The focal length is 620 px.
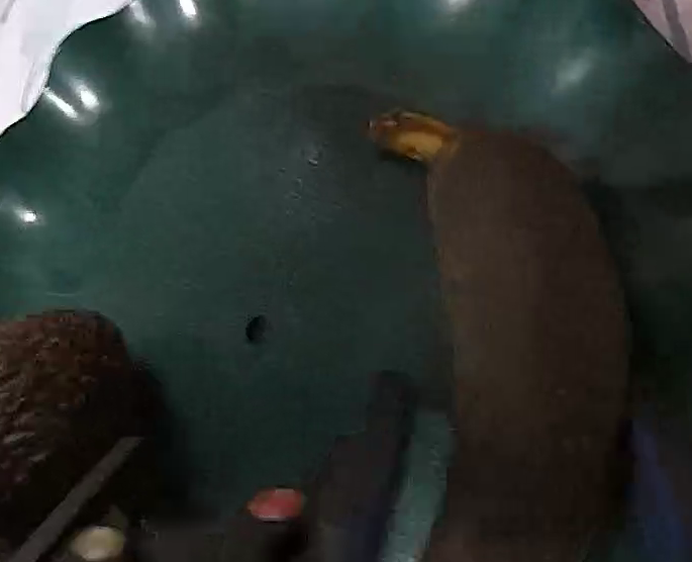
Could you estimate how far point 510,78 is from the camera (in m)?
0.139

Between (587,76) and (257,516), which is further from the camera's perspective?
(587,76)

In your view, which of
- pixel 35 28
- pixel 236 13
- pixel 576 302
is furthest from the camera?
pixel 35 28

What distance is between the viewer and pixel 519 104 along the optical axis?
138mm

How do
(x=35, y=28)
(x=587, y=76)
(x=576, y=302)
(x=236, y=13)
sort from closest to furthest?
(x=576, y=302)
(x=587, y=76)
(x=236, y=13)
(x=35, y=28)

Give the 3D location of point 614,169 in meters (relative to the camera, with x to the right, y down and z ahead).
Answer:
(0.057, -0.024, 0.122)

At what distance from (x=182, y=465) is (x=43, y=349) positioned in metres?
0.048

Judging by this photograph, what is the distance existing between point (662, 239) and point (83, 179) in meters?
0.171

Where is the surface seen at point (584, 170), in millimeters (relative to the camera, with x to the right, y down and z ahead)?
(52, -24, 126)

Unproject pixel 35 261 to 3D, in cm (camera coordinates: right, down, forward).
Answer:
(-10.5, -0.4, 18.9)

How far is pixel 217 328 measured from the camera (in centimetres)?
16.2

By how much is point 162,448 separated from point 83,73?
120mm

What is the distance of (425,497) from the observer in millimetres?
132

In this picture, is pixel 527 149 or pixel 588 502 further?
pixel 527 149

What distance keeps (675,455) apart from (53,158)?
0.195 meters

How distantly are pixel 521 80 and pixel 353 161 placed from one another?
1.86 inches

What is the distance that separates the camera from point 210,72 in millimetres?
180

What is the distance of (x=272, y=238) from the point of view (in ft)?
0.528

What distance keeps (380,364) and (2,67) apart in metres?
0.238

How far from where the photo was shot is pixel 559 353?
100mm

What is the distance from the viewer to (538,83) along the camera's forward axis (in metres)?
0.135

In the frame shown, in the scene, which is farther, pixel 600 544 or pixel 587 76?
pixel 587 76

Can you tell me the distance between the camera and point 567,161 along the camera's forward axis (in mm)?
129
